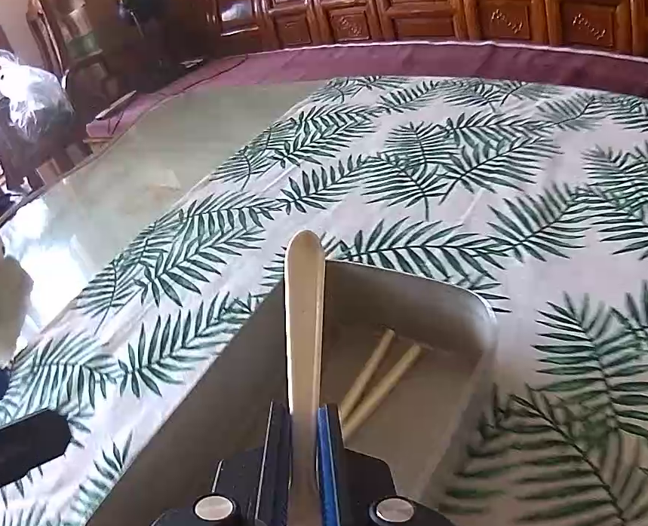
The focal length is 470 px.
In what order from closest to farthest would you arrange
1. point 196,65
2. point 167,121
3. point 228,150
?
point 228,150
point 167,121
point 196,65

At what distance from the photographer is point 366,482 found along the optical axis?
0.09 m

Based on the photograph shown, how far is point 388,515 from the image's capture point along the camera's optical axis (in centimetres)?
7.4

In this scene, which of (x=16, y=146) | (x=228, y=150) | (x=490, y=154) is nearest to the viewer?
(x=490, y=154)

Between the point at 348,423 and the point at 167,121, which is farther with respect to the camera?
the point at 167,121

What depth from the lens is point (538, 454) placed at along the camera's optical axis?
0.20m

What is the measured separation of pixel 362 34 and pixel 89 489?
1371 mm

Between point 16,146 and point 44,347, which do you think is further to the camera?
point 16,146

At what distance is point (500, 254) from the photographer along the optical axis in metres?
0.31

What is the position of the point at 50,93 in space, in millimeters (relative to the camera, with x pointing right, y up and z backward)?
(-1052, 690, -1510)

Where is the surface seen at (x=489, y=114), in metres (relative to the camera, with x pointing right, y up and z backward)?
(0.184, 0.167, -0.476)

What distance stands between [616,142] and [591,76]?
1.739 feet

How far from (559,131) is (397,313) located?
0.30 metres

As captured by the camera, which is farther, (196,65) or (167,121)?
(196,65)

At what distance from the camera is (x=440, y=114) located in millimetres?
501

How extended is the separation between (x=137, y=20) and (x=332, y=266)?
166.8 cm

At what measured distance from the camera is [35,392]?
0.32 meters

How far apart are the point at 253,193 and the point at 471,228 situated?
8.91 inches

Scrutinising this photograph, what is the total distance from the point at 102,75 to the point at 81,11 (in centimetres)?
32.1

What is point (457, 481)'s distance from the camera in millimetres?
199

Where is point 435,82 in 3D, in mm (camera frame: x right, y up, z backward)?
(151, 245, -583)

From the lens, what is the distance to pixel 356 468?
3.68 inches

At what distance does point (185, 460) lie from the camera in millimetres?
212
